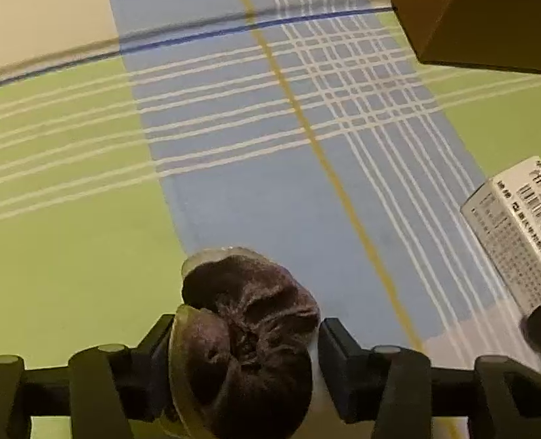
farther one between the point at (x=6, y=388) and the point at (x=325, y=191)	the point at (x=325, y=191)
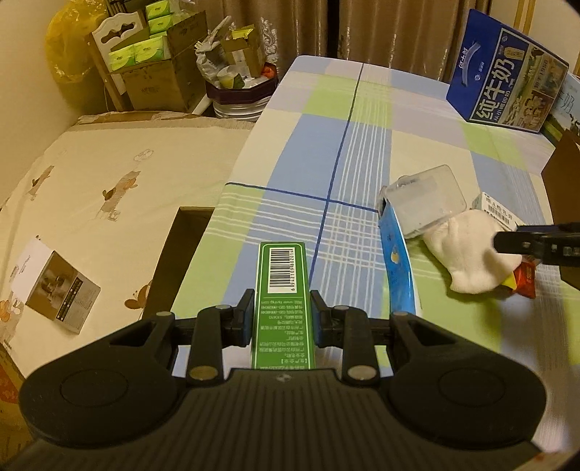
farther one between the point at (x=128, y=125) and the point at (x=331, y=63)	the point at (x=128, y=125)
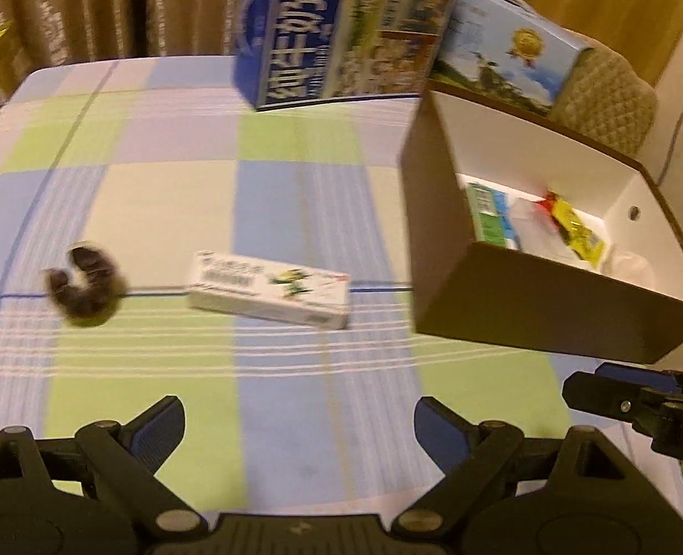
farther one between the point at (x=420, y=286) and the point at (x=258, y=163)	the point at (x=258, y=163)
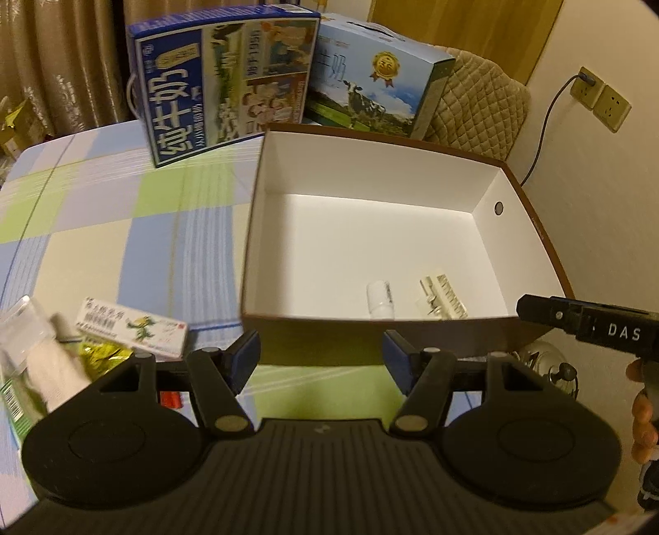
farther one between the point at (x=80, y=383) and the point at (x=225, y=279)	the point at (x=225, y=279)
